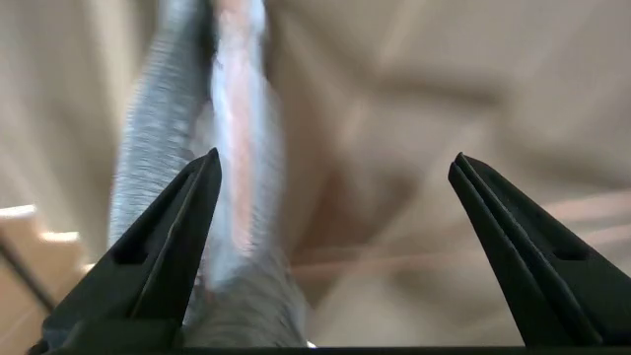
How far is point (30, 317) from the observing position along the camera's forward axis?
2.765 ft
